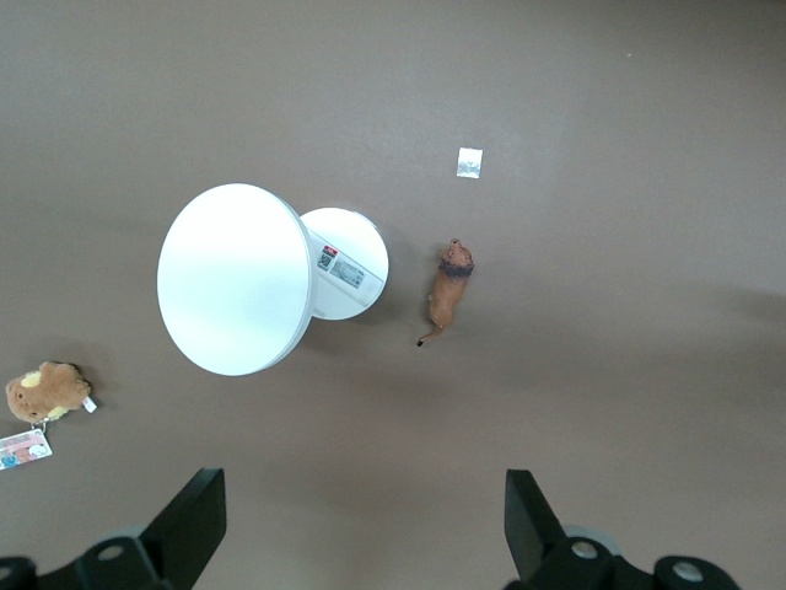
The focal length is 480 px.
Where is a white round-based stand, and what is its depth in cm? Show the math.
Position in the image: (264, 277)
Opposite edges: (218, 186), (304, 334)
Size in pixels = sqrt((304 - 218)^2 + (334 - 186)^2) = 171 px
Physical size ≈ 10.2 cm
Depth = focal length * physical size / size in pixels = 480 * 10.2 / 171 = 28.6 cm
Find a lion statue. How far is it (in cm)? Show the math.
Position in the image: (448, 294)
Opposite edges: (431, 290), (460, 299)
Size in pixels = sqrt((460 - 431)^2 + (299 - 290)^2) = 30 px
Physical size ≈ 3.1 cm
Depth = focal length * physical size / size in pixels = 480 * 3.1 / 30 = 49.6 cm
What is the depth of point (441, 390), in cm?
55.5
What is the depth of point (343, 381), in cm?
55.4
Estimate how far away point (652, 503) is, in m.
0.577
